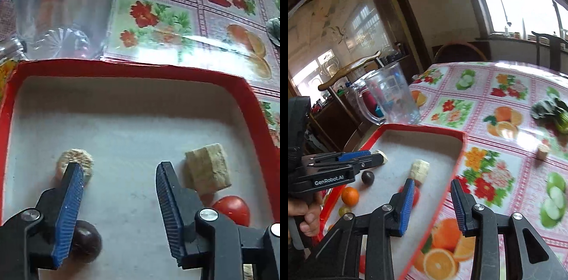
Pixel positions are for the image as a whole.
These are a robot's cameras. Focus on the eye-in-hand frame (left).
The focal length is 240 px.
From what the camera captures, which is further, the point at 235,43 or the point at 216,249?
the point at 235,43

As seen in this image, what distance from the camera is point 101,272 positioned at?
139 mm

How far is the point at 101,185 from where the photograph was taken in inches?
6.48

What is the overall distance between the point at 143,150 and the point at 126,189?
3.4 centimetres

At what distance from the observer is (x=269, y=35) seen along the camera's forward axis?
0.304 m

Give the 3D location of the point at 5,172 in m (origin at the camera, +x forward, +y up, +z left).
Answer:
(0.141, -0.024, 0.086)

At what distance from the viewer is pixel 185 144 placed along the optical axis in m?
0.195

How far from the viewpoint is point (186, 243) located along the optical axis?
0.076m

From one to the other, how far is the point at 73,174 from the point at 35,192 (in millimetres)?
60

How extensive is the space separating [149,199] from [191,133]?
2.69 inches

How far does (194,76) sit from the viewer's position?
0.665 feet

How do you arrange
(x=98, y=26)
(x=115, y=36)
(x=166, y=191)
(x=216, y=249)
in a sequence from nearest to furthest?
(x=216, y=249) → (x=166, y=191) → (x=98, y=26) → (x=115, y=36)

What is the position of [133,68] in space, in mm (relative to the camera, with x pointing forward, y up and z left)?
(185, 56, 4)

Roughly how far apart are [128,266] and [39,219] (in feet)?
0.302

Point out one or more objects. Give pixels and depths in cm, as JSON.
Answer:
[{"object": "round pale slice", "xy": [74, 154], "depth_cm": 14.2}, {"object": "red tomato", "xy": [233, 209], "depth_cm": 15.0}, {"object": "red-rimmed tray", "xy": [131, 70], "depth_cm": 18.6}, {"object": "dark plum", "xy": [87, 241], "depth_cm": 12.7}]

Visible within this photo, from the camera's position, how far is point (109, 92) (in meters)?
0.191

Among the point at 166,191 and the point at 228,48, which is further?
the point at 228,48

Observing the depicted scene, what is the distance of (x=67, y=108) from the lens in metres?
0.180
